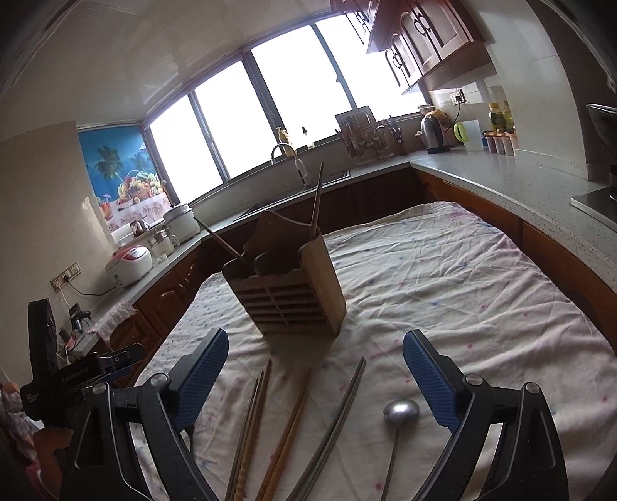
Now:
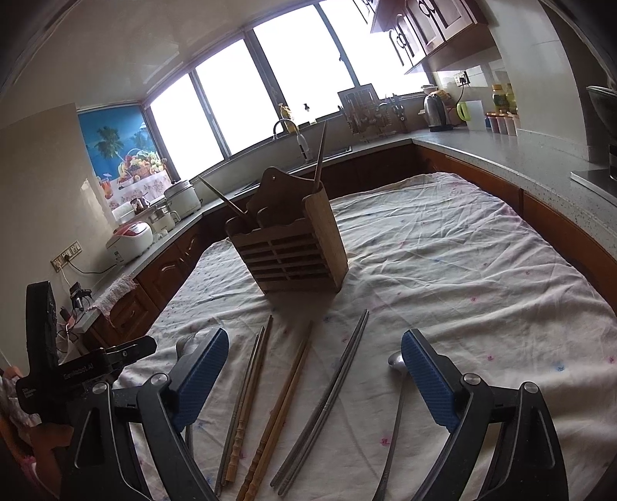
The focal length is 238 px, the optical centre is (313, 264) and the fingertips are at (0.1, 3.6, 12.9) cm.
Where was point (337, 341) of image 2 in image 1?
[335, 390]
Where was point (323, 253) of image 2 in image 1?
[320, 302]
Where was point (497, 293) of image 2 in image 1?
[494, 339]
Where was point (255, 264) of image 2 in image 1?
[253, 308]
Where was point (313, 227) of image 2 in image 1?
[310, 278]
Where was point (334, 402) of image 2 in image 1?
[332, 448]
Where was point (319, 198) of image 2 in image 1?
[316, 246]
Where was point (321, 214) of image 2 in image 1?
[318, 262]
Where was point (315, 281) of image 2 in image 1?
[313, 326]
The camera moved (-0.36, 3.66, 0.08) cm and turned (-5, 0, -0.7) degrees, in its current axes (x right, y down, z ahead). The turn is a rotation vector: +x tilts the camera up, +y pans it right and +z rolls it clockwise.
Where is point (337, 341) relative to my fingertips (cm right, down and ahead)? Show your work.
Same point in image 1: (335, 390)
Lens distortion: too large to triangulate
Estimated depth ≈ 25.9 cm
Right of the camera ≈ 2.7 cm
Down from the camera ≈ 8.8 cm
From the fingertips = (right, down, depth) − fingertips = (2.7, 8.8, 25.9) − (0.1, 3.6, 12.9) = (2.6, 5.2, 13.0) cm
If I closed now, would that point be between the fingertips? no
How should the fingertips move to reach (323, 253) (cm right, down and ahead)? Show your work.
Same point in image 1: (320, 302)
Lens distortion: small
Without the rotation = (320, 302) rotated by (5, 0, 0.7) degrees = (320, 281)
Shift in y = 281 − 253 = 28 px
Pixels from centre = 281 − 264 = 17 px
Depth = (focal length × move down − pixels from centre × move ahead) / shift = (238 × 3.66 − 17 × 0.08) / 28 = (871.08 − 1.36) / 28 = 869.72 / 28 = 31.1 cm
Right of the camera = (x − centre x) × depth / focal length = (323 − 313) × 31.1 / 238 = 1.3 cm
Down from the camera = (y − centre y) × depth / focal length = (253 − 264) × 31.1 / 238 = -1.4 cm
From the fingertips = (right, down, depth) − fingertips = (1.3, -1.4, 31.1) − (0.1, 3.6, 12.9) = (1.2, -5.0, 18.2) cm
If I closed now, would that point be between the fingertips? no
